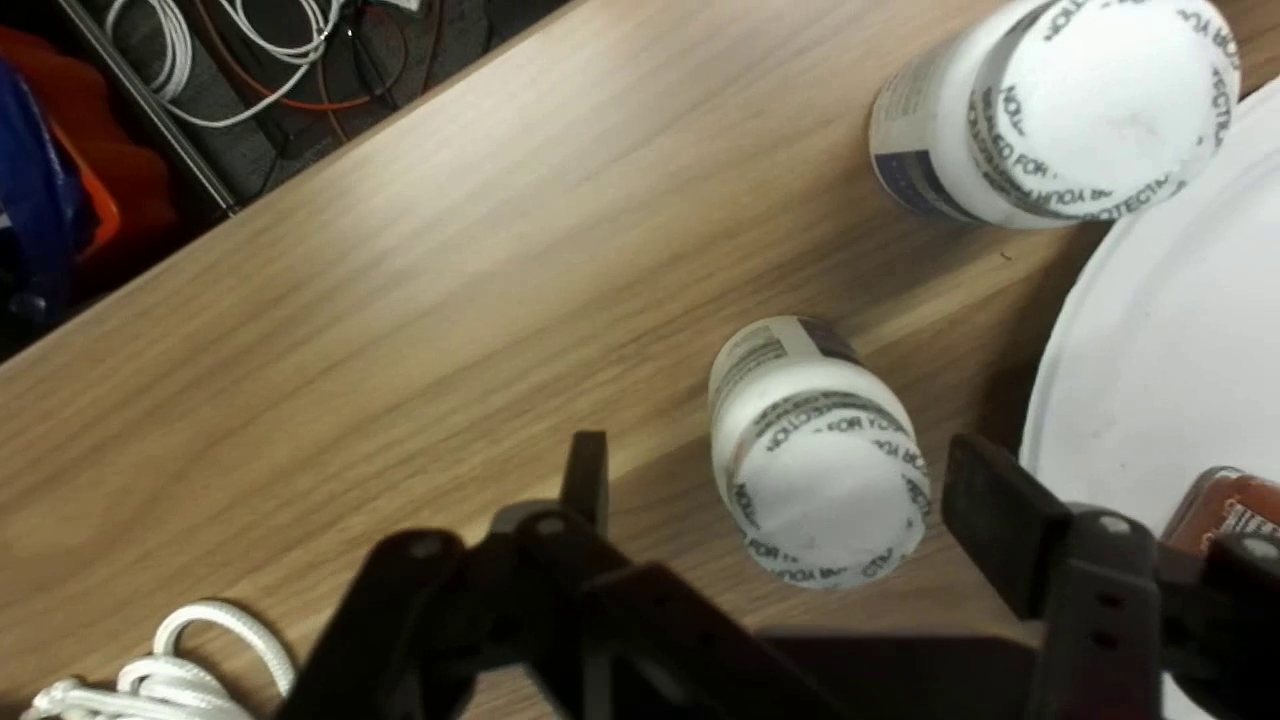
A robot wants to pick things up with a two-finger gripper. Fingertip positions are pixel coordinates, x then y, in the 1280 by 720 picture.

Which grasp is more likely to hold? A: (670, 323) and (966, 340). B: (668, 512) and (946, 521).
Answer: B

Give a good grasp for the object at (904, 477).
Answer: [[682, 482], [943, 385]]

